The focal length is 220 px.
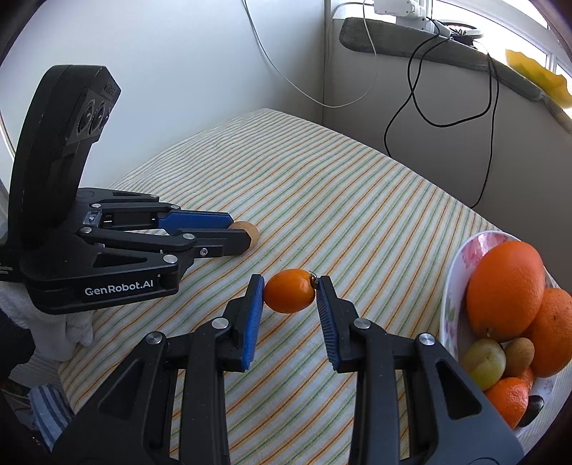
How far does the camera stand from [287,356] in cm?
11.7

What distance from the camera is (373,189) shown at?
20.7cm

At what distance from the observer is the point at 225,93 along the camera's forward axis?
1.033ft

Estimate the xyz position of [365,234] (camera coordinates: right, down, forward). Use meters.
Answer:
(0.064, 0.006, 0.174)

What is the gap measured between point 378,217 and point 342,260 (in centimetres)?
5.7

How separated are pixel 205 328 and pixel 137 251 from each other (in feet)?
0.168

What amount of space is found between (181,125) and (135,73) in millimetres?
123

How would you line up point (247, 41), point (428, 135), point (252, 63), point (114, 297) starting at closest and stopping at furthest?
1. point (114, 297)
2. point (247, 41)
3. point (252, 63)
4. point (428, 135)

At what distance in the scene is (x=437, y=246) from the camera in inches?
6.35

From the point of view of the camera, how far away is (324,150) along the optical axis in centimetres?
25.9

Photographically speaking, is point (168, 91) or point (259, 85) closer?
point (168, 91)

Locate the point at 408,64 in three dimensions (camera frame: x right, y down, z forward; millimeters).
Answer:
(216, -289, 267)

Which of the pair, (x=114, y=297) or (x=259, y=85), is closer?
(x=114, y=297)

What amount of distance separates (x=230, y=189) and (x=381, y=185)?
0.155 meters

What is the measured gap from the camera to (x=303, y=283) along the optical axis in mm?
109

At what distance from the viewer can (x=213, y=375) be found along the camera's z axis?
50 millimetres

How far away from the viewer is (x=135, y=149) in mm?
260

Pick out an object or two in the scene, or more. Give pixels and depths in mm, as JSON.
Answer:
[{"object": "small oval orange fruit", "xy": [289, 290], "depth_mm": 108}, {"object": "white flowered bowl", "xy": [450, 304], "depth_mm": 102}]
